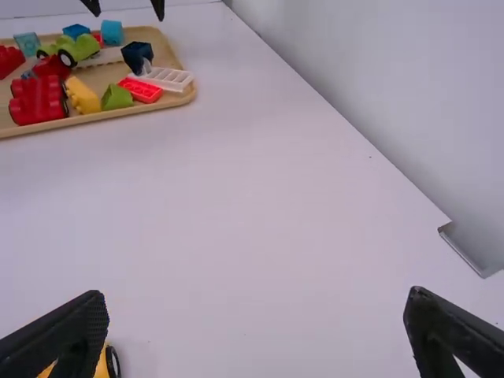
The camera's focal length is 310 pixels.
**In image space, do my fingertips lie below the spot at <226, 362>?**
No

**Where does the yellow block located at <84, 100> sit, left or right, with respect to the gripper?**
Left

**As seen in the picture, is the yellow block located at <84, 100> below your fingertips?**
No

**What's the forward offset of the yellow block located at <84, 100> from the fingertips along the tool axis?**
34.7 cm

